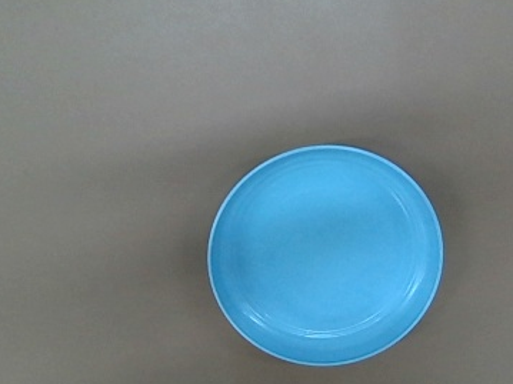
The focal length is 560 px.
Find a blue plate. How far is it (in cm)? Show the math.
Pixel: (326, 243)
Edges: (209, 255), (442, 255)
Size in the image = 442 − 209 = 233 px
Actual size ≈ 19.7 cm
Depth = focal length × actual size ÷ size in the image = 560 × 19.7 ÷ 233 = 47.3 cm
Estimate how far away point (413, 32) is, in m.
0.446
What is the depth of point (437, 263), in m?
0.468
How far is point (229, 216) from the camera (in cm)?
46.5
